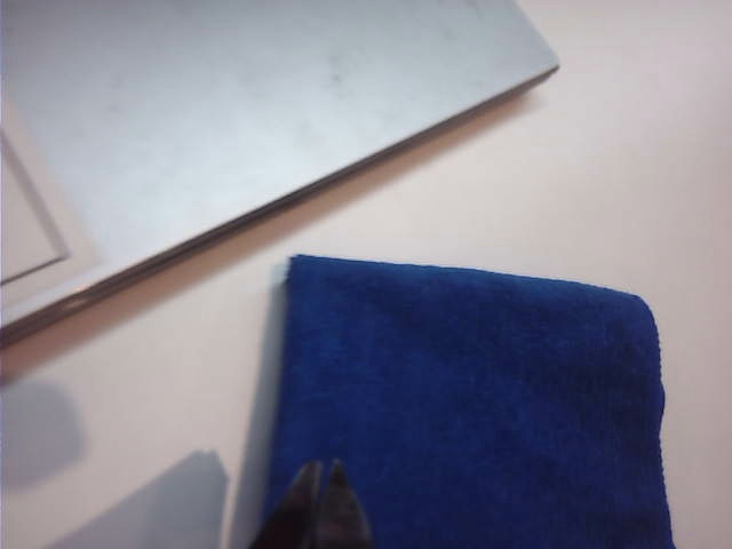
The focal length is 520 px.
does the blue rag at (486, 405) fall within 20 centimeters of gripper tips yes
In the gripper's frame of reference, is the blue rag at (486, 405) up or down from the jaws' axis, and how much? 5.3 centimeters down
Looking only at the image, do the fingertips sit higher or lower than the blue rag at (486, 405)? lower
